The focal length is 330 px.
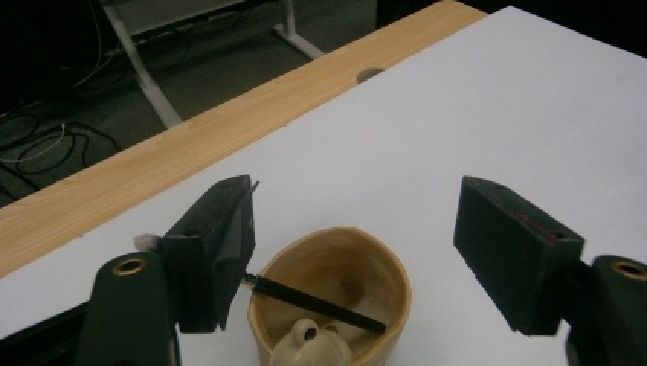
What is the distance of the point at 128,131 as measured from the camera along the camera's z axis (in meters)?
1.376

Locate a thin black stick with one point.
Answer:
[321, 299]

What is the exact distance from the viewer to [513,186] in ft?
0.933

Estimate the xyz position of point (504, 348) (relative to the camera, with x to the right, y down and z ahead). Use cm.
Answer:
(11.4, 10.5, 20.8)

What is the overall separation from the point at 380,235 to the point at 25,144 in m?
1.676

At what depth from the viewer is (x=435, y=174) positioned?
295 mm

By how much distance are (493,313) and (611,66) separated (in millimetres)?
350

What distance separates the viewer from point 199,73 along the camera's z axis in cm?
158.4

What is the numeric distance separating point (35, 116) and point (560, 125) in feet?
6.193

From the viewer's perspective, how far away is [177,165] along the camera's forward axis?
0.336m

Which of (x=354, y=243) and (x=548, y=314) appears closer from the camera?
(x=548, y=314)

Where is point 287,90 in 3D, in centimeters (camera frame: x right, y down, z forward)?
(-4.5, -11.3, 40.4)

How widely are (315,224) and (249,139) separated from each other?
140 millimetres

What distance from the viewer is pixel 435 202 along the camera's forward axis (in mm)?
277

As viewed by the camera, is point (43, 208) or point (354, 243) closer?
point (354, 243)

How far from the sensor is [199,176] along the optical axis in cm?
30.1

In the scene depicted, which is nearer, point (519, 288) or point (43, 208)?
point (519, 288)

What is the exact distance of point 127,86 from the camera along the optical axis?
1566mm
